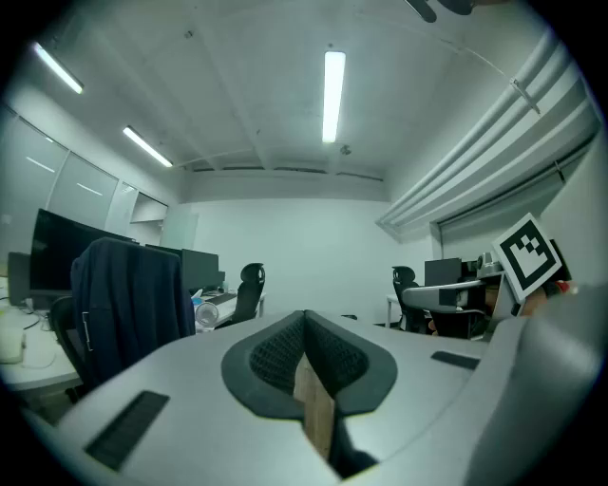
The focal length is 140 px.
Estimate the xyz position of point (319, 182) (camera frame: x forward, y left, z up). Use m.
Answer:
(3.229, -0.382, 1.340)

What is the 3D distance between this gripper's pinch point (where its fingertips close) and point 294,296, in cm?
282.0

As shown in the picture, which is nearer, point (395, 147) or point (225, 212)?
point (395, 147)

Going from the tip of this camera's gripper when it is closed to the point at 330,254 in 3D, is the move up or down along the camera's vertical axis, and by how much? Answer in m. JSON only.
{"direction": "down", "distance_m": 0.251}

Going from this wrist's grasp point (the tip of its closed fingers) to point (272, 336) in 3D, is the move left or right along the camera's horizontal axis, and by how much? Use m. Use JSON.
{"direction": "left", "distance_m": 0.025}

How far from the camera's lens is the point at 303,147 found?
8.811 ft

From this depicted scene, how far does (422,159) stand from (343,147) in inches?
61.52

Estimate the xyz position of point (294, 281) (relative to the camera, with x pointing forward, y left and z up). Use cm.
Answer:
(277.5, 16.4, -82.2)

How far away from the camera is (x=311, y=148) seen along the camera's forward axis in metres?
2.70

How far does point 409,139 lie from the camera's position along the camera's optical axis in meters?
2.04

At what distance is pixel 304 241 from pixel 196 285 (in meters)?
2.12

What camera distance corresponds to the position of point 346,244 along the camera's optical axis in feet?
9.57

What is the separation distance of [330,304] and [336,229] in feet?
5.06

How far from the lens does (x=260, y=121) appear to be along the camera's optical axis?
81.63 inches

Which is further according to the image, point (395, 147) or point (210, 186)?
point (210, 186)

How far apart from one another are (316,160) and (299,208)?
1.18 meters

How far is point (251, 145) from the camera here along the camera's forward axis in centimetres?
268.2

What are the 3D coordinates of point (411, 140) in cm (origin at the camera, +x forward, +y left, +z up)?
(204.5, -207.8, 191.9)

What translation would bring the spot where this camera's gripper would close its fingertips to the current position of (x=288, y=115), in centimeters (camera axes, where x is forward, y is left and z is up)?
(187.7, 26.1, 216.5)

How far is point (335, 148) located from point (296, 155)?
2.847ft

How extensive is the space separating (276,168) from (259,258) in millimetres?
2201

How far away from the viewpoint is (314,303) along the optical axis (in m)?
2.69

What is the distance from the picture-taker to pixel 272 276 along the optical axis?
278.6cm

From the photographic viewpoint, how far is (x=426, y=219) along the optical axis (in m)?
2.37

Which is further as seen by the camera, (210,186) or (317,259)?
(210,186)
